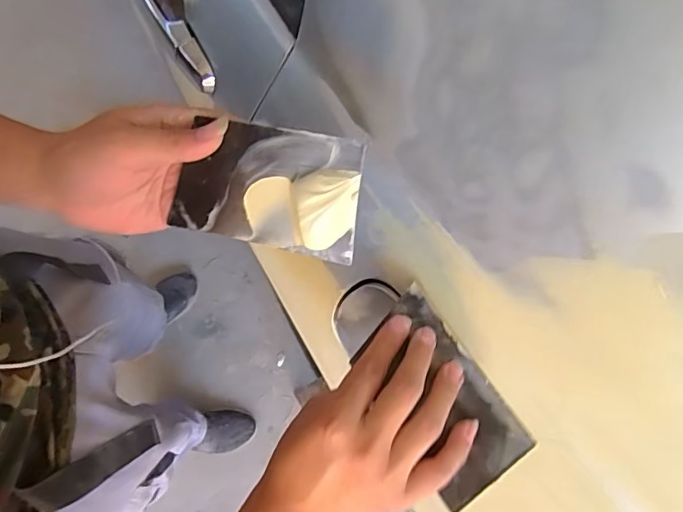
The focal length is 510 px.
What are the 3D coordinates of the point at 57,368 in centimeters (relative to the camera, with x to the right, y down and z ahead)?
(-25.8, 10.2, 46.1)

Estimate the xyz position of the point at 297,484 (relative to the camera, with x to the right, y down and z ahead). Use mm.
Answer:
(-28, 144, 318)

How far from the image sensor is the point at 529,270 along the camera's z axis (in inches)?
12.33

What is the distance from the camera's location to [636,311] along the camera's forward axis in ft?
0.895

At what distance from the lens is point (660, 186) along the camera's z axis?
0.246m

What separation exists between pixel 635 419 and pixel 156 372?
1190 mm

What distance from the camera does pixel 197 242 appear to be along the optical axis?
53.72 inches

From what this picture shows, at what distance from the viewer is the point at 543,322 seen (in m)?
0.317

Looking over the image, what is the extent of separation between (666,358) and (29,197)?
1.269 ft

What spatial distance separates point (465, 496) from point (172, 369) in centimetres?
109.4

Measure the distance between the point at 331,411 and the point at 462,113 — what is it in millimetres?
201

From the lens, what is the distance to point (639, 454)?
30.0cm

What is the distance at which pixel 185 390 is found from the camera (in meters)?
1.276

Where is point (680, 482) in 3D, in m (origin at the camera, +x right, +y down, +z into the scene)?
(0.194, 0.129, 0.289)

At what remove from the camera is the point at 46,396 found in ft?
1.470

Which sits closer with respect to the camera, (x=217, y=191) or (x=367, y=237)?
(x=217, y=191)

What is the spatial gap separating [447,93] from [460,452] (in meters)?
0.228

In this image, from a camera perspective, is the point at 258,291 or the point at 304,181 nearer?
the point at 304,181

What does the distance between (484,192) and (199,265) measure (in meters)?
1.140

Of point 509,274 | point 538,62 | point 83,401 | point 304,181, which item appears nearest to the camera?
point 538,62

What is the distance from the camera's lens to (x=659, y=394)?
280 millimetres

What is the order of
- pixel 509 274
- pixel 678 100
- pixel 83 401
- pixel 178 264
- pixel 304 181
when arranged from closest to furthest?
pixel 678 100 < pixel 304 181 < pixel 509 274 < pixel 83 401 < pixel 178 264
